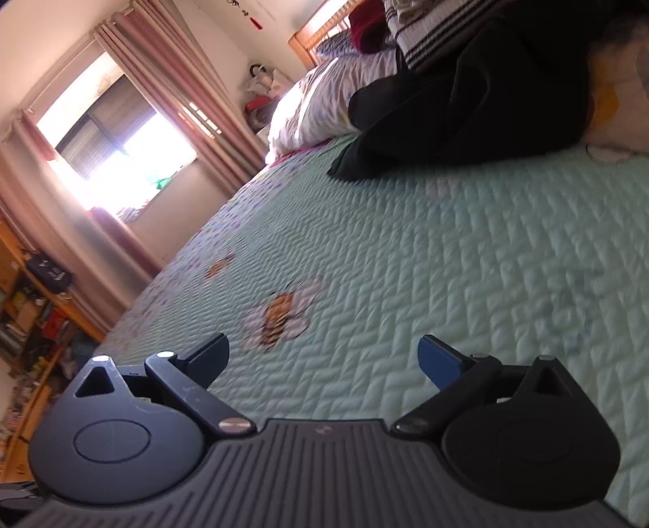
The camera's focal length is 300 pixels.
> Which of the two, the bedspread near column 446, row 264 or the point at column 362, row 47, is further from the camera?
That would be the point at column 362, row 47.
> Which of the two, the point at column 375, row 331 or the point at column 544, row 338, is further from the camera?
That would be the point at column 375, row 331.
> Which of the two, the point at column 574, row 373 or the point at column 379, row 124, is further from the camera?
That would be the point at column 379, row 124.
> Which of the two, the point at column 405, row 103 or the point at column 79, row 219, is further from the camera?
That would be the point at column 79, row 219.
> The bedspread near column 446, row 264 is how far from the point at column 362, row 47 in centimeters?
They're about 51.7 cm apart.
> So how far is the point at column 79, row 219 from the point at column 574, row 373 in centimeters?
Around 283.1 cm, point to point.
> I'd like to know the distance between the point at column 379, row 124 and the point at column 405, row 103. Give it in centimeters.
approx 4.9 cm
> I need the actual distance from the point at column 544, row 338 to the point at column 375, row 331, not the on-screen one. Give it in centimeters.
Around 13.7 cm.
